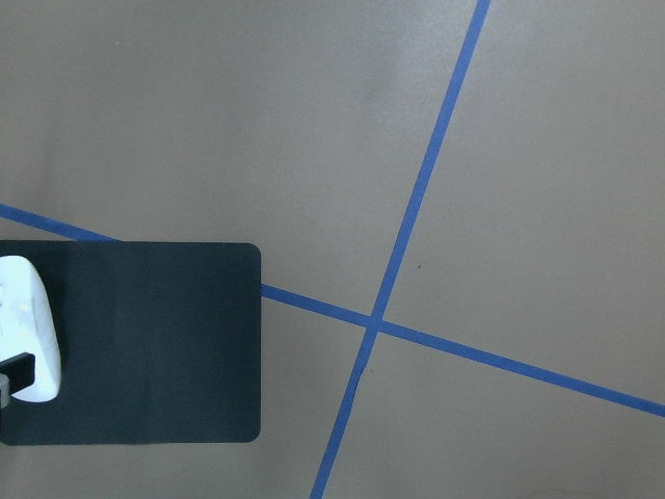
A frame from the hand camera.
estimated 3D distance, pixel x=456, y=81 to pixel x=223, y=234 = 22.5 centimeters
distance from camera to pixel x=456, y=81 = 38.9 centimeters
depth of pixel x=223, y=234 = 38.4 centimeters
